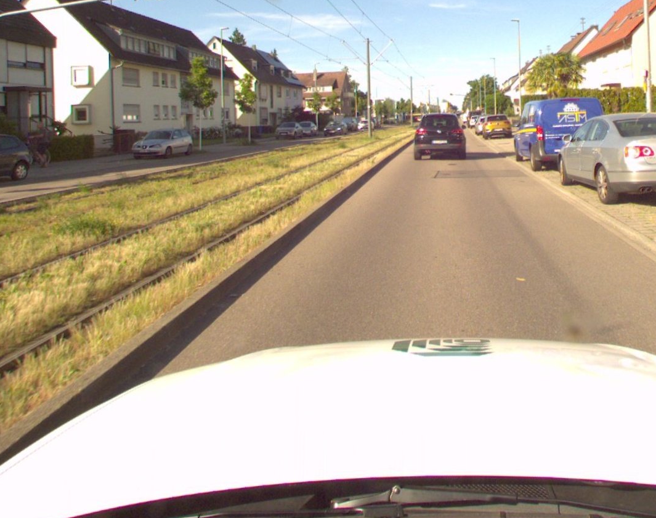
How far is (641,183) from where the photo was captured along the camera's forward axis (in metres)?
8.25

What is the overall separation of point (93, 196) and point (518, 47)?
1448 inches

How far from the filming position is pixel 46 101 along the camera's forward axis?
36.7m

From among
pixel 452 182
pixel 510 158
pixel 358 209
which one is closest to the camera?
pixel 358 209

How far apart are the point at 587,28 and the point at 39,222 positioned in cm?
6436

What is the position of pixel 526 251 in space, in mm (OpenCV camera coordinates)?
(2234, -58, 6547)

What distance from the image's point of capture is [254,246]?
24.3ft

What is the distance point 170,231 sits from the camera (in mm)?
8707

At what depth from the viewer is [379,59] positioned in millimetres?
40921

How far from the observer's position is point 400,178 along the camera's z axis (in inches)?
575

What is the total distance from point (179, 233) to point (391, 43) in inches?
1408

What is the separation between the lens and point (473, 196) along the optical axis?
11047 mm

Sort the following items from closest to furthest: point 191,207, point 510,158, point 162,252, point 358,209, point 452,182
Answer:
1. point 162,252
2. point 358,209
3. point 191,207
4. point 452,182
5. point 510,158

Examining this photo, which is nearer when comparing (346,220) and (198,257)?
(198,257)

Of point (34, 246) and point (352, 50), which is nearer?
point (34, 246)

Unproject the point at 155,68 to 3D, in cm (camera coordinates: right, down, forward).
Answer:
(-1349, -1506, 4856)

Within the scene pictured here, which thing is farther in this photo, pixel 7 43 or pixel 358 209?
pixel 7 43

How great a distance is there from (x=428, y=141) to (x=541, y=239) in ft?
42.6

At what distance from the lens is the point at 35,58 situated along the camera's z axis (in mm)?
35536

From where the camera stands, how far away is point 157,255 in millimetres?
7286

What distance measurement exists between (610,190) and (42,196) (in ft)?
38.2

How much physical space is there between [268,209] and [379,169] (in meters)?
7.35

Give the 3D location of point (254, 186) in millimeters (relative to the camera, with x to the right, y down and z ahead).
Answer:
(-1507, -1598, 13511)
